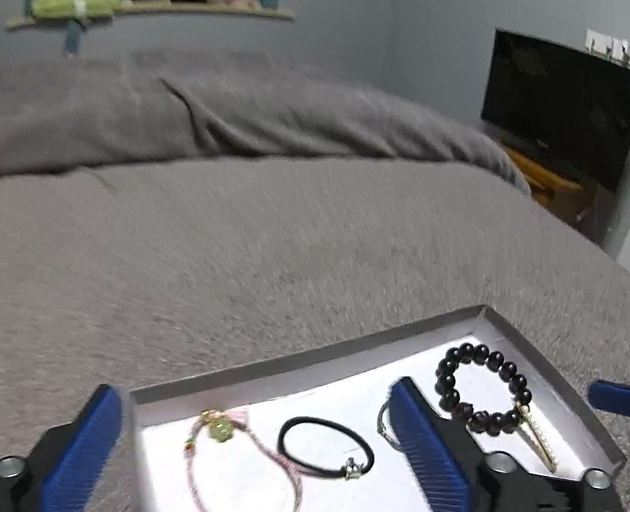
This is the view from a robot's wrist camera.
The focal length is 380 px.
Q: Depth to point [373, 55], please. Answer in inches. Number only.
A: 91
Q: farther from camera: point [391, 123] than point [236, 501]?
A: yes
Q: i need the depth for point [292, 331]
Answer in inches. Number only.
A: 12
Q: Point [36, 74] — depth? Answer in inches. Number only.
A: 30
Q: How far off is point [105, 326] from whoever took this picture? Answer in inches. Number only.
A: 11
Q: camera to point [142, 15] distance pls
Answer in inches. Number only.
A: 64
